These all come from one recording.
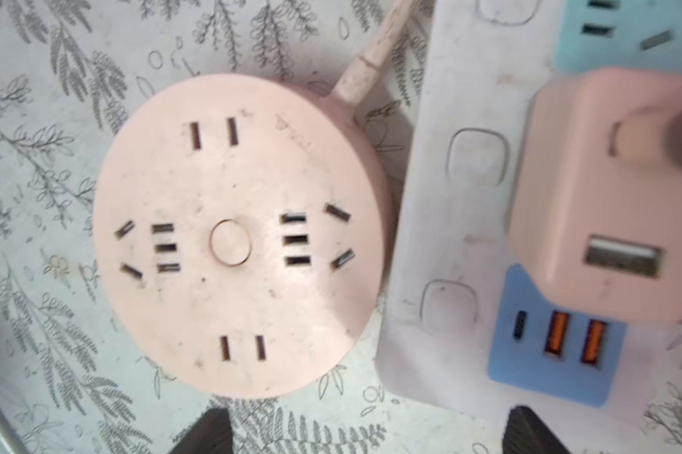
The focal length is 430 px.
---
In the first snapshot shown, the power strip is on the right.
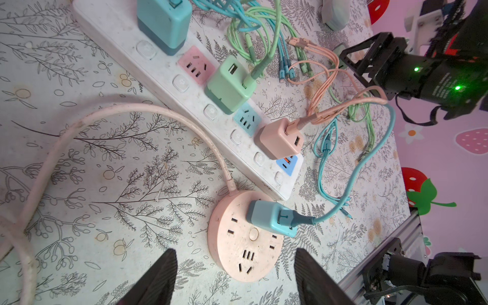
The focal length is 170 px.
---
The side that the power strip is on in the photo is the left.
